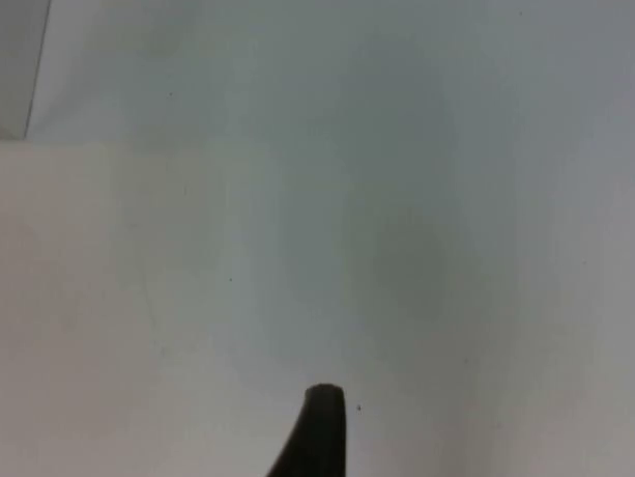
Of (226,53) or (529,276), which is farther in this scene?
(226,53)

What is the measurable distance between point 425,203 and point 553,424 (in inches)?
5.53

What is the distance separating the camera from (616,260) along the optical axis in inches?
14.22

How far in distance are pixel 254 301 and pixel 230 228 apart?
0.154ft

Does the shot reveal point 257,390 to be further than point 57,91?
No

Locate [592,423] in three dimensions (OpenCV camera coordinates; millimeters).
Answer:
(146, 99, 337)

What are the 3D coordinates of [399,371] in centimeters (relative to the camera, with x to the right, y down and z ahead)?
(4.5, 7.4, 34.9)

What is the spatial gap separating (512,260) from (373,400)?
0.370 ft

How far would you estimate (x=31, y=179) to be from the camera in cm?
39.3

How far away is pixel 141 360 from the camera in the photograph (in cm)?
35.7

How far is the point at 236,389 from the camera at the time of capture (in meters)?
0.35

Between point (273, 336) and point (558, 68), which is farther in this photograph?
point (558, 68)

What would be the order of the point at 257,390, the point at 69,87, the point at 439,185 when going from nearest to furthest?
the point at 257,390 < the point at 439,185 < the point at 69,87

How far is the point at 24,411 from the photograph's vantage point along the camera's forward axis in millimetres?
352

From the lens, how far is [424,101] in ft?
1.30

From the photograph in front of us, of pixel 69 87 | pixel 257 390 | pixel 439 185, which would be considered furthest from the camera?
pixel 69 87

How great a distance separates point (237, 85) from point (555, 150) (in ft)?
0.65

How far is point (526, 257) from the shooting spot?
0.36 meters

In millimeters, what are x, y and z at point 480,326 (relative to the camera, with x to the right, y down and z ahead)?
(91, 49, 354)

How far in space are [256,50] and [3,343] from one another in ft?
0.77

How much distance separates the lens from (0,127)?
1.225 ft

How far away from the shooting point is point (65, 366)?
358 millimetres

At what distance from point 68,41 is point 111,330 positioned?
0.20 meters
